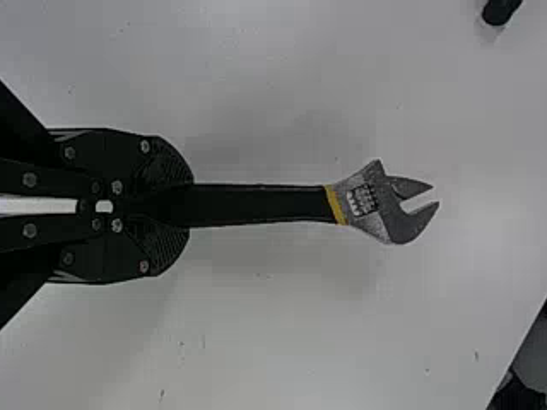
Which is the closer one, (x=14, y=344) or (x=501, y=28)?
(x=14, y=344)

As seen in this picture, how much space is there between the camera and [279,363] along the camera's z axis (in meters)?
0.242

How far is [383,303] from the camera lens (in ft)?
0.853

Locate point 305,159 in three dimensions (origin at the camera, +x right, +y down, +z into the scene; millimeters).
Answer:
(22, -31, 250)

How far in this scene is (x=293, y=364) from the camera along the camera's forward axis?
0.801 feet

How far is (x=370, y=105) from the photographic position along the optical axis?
26.2cm

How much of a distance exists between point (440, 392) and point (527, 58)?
0.929 ft

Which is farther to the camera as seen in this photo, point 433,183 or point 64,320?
point 433,183

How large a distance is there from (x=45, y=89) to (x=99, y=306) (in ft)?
0.413

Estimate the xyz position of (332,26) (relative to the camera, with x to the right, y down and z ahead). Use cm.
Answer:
(4.2, -12.6, 25.7)

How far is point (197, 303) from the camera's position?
232mm

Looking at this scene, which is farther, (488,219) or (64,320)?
(488,219)

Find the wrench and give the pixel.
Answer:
[258, 205]

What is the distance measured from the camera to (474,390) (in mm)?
275

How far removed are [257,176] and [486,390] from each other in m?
0.245

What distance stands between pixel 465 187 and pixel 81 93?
271 millimetres

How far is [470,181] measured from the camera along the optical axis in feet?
0.917

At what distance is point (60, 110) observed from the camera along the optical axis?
219 mm
